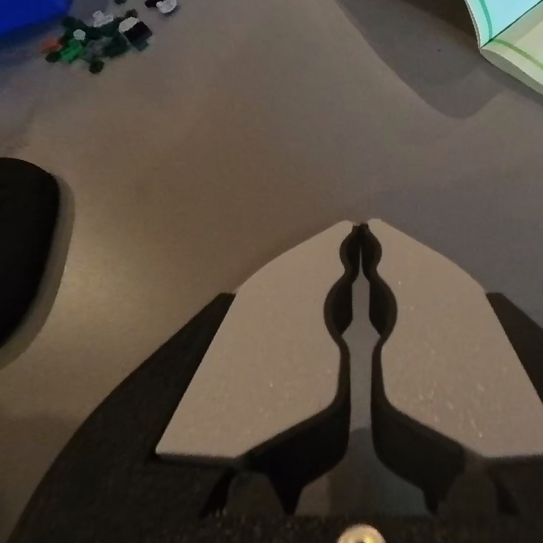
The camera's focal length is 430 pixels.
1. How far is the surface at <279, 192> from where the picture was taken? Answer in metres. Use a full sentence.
The range from the camera to the surface at <279, 192> is 0.214 m.
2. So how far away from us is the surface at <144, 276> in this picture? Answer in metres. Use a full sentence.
The z-distance from the camera to the surface at <144, 276> is 0.229 m.
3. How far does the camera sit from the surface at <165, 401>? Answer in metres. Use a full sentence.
The depth of the surface at <165, 401> is 0.078 m.
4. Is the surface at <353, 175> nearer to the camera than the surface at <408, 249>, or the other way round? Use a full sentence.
Checking the surface at <408, 249> against the surface at <353, 175>, the one with less depth is the surface at <408, 249>.
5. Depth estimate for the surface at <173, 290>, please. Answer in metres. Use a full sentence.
From the look of it, the surface at <173, 290> is 0.217 m from the camera.
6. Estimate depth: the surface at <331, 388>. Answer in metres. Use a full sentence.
The surface at <331, 388> has a depth from the camera of 0.074 m.
